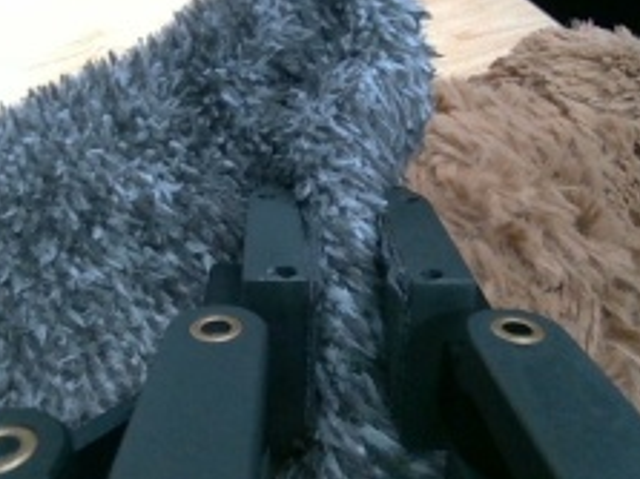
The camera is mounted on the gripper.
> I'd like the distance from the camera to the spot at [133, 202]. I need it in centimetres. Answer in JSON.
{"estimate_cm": 12.7}
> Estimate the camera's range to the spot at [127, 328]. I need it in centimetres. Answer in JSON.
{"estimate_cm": 11.7}
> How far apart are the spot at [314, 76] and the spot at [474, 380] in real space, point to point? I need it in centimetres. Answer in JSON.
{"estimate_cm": 7.1}
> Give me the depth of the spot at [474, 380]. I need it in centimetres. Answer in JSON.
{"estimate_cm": 7.0}
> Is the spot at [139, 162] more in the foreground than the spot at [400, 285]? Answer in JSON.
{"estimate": false}
